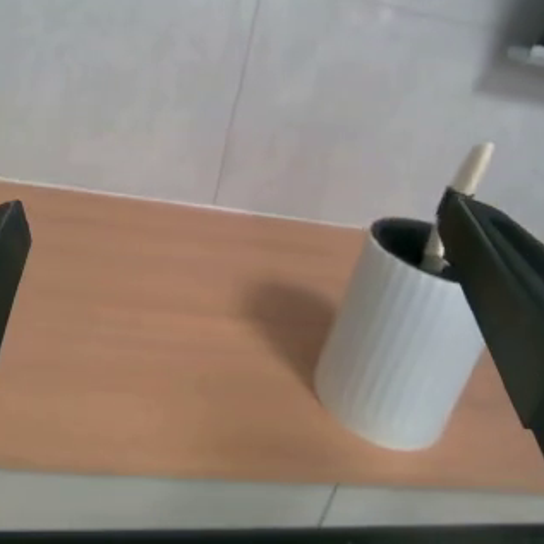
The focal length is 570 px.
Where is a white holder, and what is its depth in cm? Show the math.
Location: (405, 340)
Edges: (340, 310), (476, 362)
Apparent size = √((476 - 340)² + (362 - 310)²) = 146 px
True size ≈ 13.1 cm
Depth = focal length · true size / apparent size = 570 · 13.1 / 146 = 51.1 cm
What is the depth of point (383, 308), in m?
0.516
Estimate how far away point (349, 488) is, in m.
0.537
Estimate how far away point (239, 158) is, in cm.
100.4
